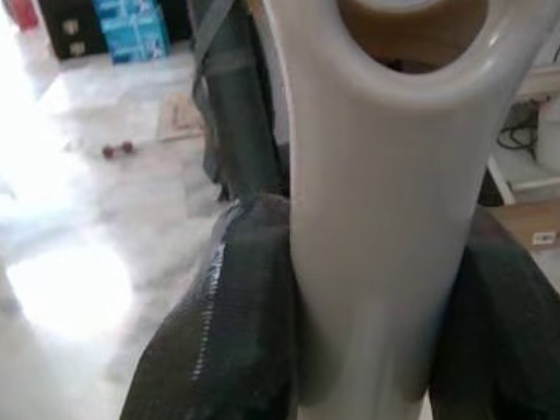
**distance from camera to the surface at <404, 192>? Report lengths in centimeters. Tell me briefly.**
Measured from the camera, the surface at <404, 192> is 6 centimeters away.

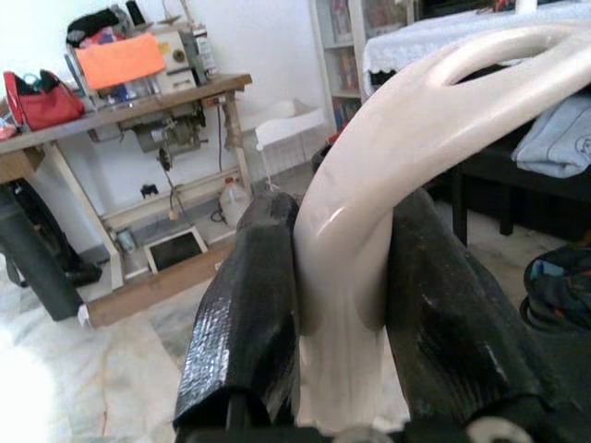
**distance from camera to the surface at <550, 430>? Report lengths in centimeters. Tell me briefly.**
Measured from the camera, the surface at <550, 430> is 7 centimeters away.

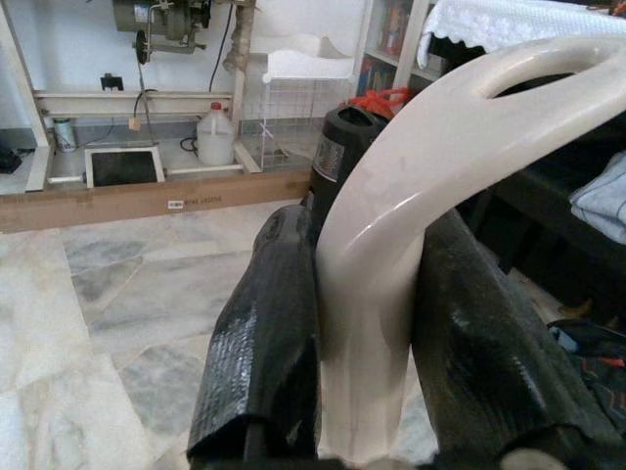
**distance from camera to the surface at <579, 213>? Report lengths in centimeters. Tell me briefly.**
Measured from the camera, the surface at <579, 213> is 76 centimeters away.

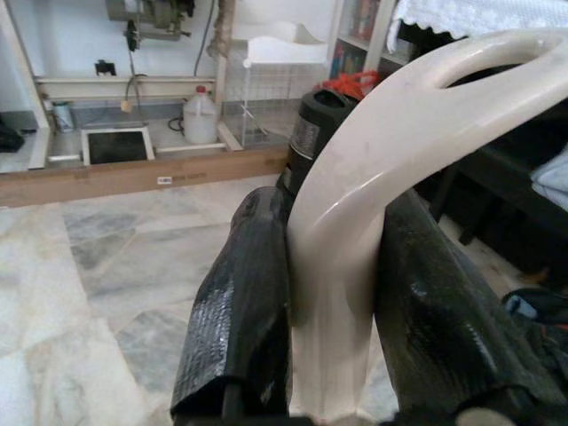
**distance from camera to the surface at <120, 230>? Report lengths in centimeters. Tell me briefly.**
Measured from the camera, the surface at <120, 230> is 111 centimeters away.

